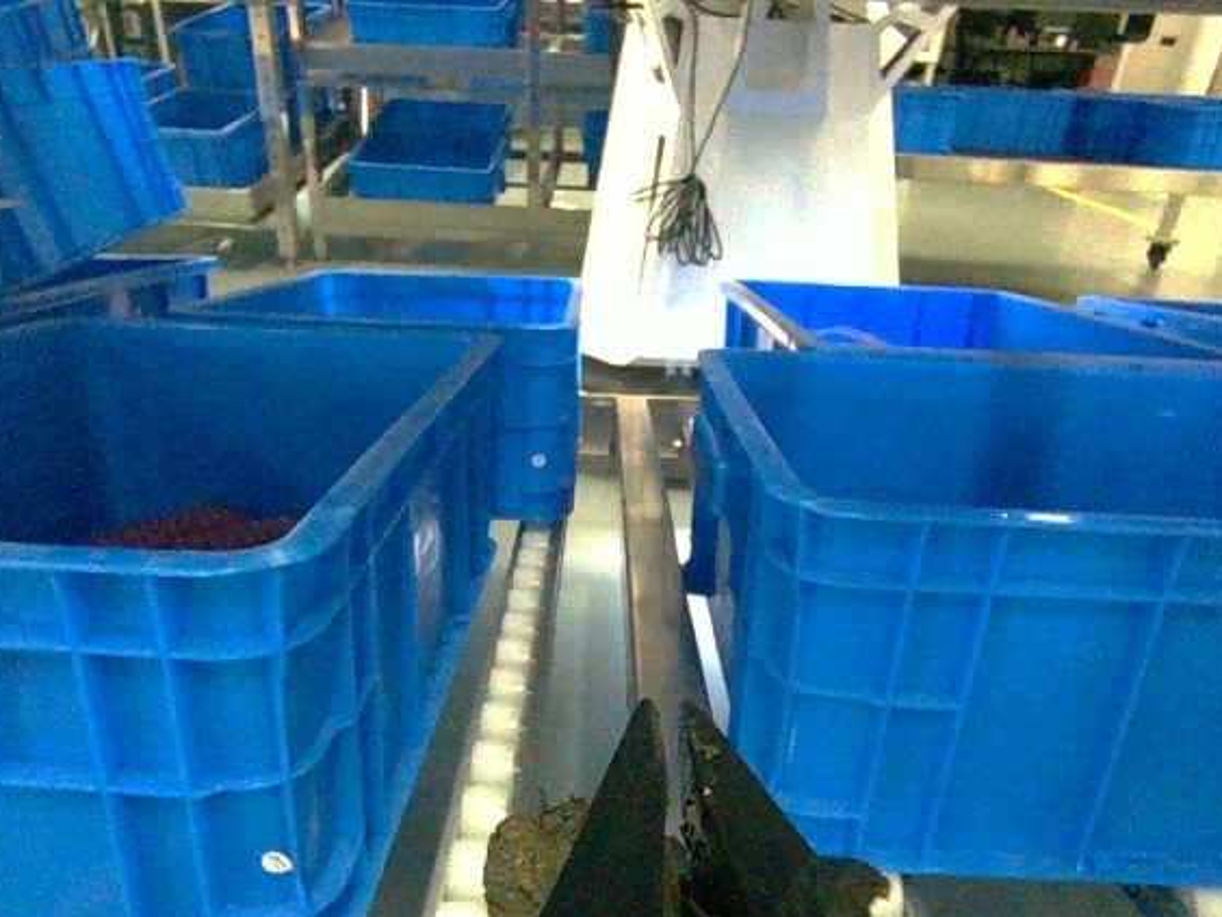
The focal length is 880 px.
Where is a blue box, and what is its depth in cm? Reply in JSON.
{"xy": [57, 139], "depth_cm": 80.4}
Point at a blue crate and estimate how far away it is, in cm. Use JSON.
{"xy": [157, 720], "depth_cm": 26.0}
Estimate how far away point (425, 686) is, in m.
0.454
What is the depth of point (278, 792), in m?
0.276
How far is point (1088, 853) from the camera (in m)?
0.360
